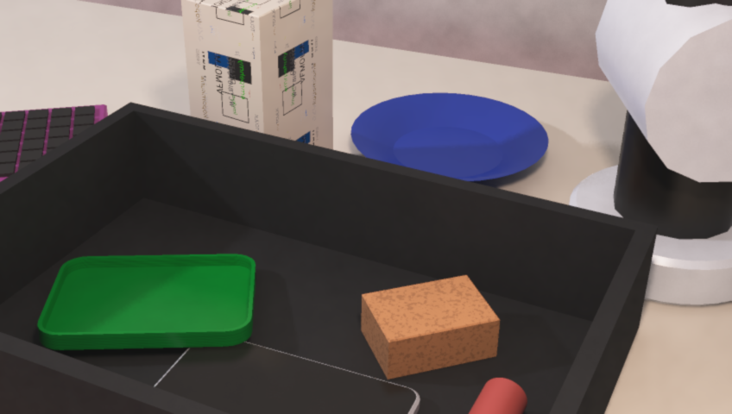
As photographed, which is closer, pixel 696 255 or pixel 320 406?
pixel 320 406

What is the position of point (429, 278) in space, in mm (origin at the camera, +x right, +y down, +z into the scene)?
(42, 47, 673)

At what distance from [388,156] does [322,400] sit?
30.2cm

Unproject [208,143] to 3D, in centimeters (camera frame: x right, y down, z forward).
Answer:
(-11.0, -4.4, 70.6)

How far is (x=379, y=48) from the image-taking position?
1.04 meters

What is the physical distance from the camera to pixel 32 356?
48.6 cm

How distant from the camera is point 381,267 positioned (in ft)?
2.24

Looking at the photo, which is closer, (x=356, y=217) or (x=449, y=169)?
(x=356, y=217)

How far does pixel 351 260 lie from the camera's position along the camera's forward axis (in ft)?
2.26

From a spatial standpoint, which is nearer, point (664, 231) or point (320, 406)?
point (320, 406)

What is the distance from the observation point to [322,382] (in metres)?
0.57

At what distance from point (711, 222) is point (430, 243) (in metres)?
0.18

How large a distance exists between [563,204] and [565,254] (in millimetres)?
31

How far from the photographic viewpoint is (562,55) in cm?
105.0

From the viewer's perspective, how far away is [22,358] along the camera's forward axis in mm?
485

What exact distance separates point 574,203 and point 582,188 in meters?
0.02

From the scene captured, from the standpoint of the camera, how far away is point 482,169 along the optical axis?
31.79 inches
